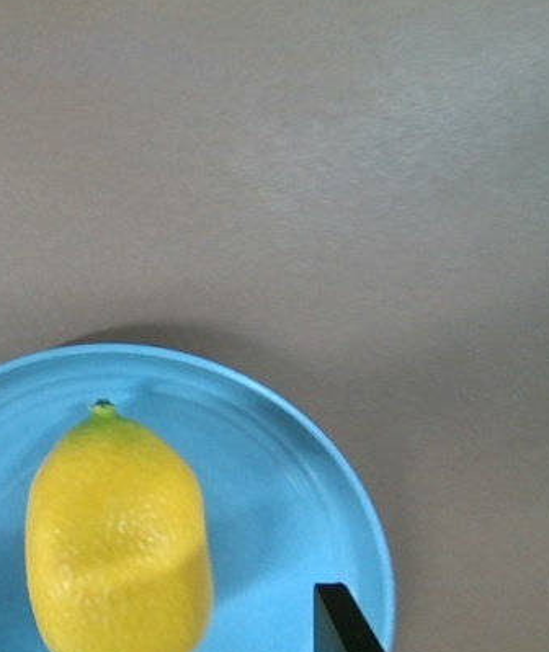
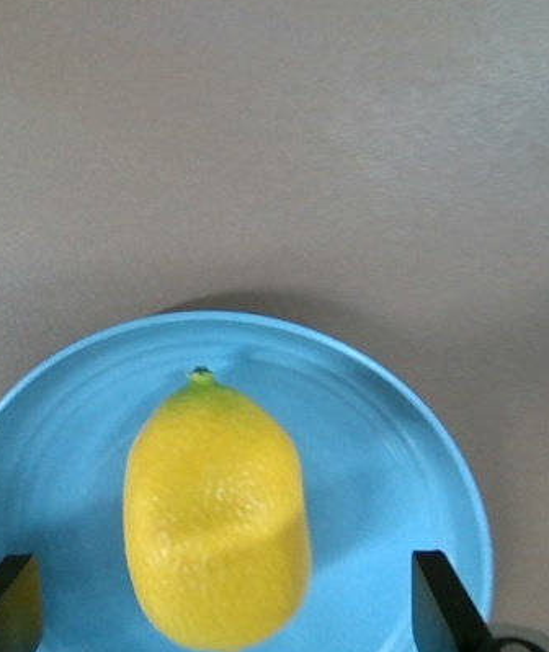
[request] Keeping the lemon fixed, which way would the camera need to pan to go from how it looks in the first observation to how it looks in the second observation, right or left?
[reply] left
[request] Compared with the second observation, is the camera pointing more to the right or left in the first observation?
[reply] right
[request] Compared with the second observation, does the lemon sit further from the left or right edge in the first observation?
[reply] right
